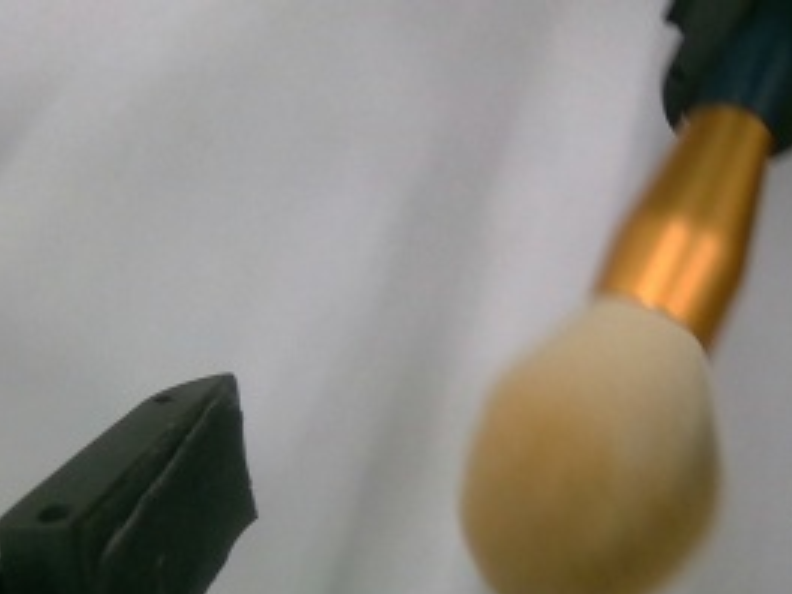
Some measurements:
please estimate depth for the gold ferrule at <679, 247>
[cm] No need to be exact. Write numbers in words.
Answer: eleven centimetres
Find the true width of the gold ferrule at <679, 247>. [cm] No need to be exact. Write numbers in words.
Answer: two centimetres
